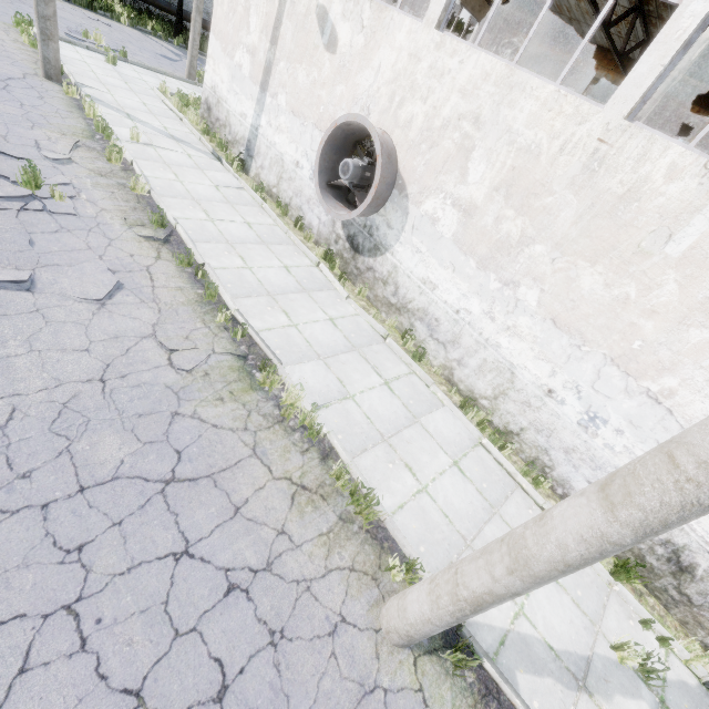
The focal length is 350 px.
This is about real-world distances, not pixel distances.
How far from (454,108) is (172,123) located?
35.4ft

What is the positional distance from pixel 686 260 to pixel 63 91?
52.2 feet

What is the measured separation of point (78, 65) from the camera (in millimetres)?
12828

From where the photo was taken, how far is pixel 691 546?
18.6 feet

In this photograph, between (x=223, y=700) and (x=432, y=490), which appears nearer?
(x=223, y=700)

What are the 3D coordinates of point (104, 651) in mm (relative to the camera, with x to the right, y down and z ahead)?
(-2162, 2575, 3068)

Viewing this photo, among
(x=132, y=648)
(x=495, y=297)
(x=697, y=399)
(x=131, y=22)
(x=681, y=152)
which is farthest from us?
(x=131, y=22)

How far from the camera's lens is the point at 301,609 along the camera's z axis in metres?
3.88

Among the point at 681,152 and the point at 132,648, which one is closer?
the point at 132,648

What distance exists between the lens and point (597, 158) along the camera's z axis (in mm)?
5551

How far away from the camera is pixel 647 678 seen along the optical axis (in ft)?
16.2

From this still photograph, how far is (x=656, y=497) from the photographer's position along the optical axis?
2.04 meters

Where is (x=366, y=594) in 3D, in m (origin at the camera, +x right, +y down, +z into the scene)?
(0.14, 2.89, 4.27)

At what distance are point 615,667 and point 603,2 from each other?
2253 centimetres

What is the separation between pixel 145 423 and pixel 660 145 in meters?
8.07

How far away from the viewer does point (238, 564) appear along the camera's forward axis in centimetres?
394

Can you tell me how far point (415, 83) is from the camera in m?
7.38

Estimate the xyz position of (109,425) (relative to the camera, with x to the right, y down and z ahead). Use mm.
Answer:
(-3055, 890, 4414)

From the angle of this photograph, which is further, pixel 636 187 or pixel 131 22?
pixel 131 22

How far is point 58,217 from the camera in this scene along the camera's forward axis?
6.71m

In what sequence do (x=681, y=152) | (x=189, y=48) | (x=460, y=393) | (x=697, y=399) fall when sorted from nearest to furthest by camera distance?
(x=681, y=152), (x=697, y=399), (x=460, y=393), (x=189, y=48)

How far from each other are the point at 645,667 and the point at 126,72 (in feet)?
75.6

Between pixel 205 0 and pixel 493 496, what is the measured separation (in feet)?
132
